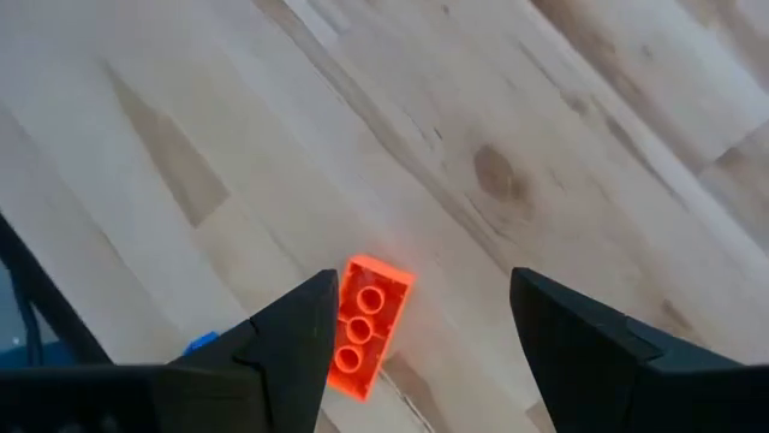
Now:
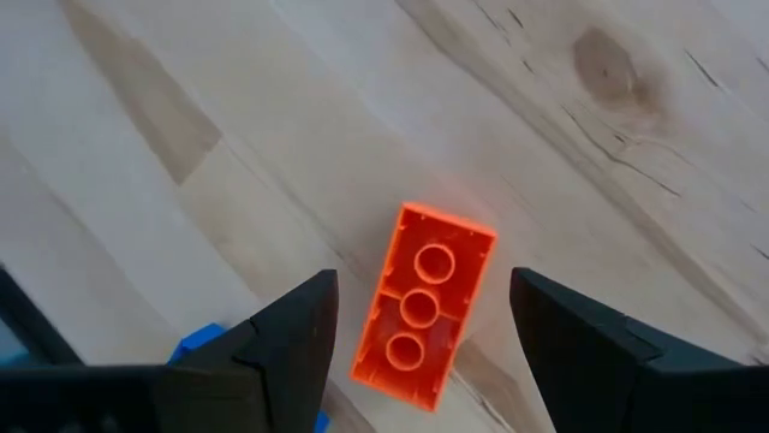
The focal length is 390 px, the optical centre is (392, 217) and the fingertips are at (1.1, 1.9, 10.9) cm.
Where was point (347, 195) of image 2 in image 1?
[315, 243]
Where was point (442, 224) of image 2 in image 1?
[375, 274]
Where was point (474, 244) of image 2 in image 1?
[395, 289]
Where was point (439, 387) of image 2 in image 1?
[368, 386]
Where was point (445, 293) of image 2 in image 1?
[376, 320]
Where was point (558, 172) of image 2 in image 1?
[460, 239]
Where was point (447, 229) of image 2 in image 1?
[378, 277]
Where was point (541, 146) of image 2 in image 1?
[450, 220]
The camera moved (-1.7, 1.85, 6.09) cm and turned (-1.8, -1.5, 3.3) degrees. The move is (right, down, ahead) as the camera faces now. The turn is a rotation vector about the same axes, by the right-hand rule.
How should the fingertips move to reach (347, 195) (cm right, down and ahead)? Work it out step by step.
Same point in image 1: (315, 243)
Lens distortion: small
Corrected for the turn = (315, 243) rotated by (1.8, 1.5, -3.3) degrees = (327, 235)
Disparity in y = 235 - 195 = 40 px
Pixels from centre = 235 - 217 = 18 px
Depth = (focal length · move down - pixels from centre · move ahead) / disparity = (390 · 1.85 - 18 · 6.09) / 40 = (721.5 - 109.62) / 40 = 611.88 / 40 = 15.3 cm
Right of the camera = (x - centre x) · depth / focal length = (347 - 392) · 15.3 / 390 = -1.8 cm
Down from the camera = (y - centre y) · depth / focal length = (195 - 217) · 15.3 / 390 = -0.9 cm
From the fingertips = (right, down, depth) - fingertips = (-1.8, -0.9, 15.3) - (1.1, 1.9, 10.9) = (-2.9, -2.8, 4.4) cm
Between the fingers? no
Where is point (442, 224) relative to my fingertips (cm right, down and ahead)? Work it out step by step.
Same point in image 1: (375, 274)
Lens distortion: small
Corrected for the turn = (375, 274) rotated by (1.8, 1.5, -3.3) degrees = (388, 262)
Disparity in x = 388 - 442 = -54 px
Pixels from centre = 388 - 392 = -4 px
Depth = (focal length · move right - pixels from centre · move ahead) / disparity = (390 · (-1.7) - (-4) · 6.09) / (-54) = (-663 - (-24.36)) / (-54) = -638.64 / (-54) = 11.8 cm
Right of the camera = (x - centre x) · depth / focal length = (442 - 392) · 11.8 / 390 = 1.5 cm
Down from the camera = (y - centre y) · depth / focal length = (224 - 217) · 11.8 / 390 = 0.2 cm
From the fingertips = (right, down, depth) - fingertips = (1.5, 0.2, 11.8) - (1.1, 1.9, 10.9) = (0.4, -1.7, 0.9) cm
Between the fingers? maybe
